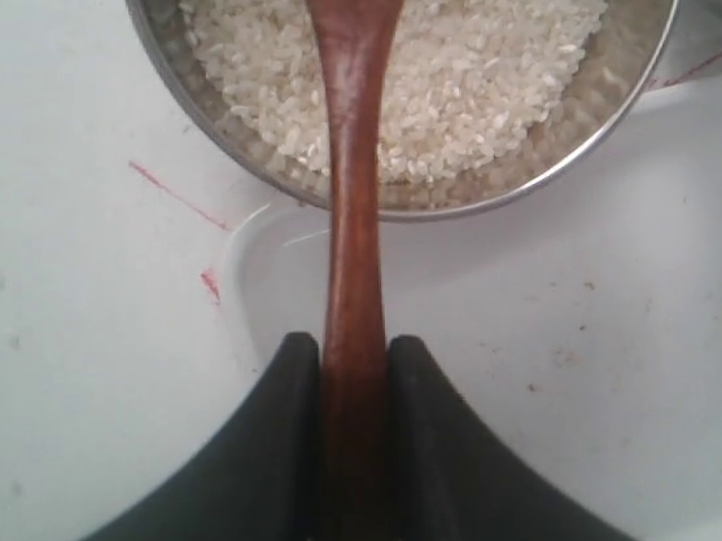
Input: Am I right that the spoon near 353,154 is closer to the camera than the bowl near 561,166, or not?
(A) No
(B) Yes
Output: (B)
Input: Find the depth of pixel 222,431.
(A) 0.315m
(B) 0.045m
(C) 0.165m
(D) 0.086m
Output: (D)
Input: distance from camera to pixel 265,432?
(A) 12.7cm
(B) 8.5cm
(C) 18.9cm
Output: (B)
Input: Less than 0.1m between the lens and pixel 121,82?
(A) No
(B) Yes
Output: (A)
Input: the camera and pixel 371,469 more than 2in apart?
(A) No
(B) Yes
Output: (B)
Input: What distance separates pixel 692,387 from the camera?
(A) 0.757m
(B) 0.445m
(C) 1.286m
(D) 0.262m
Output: (D)
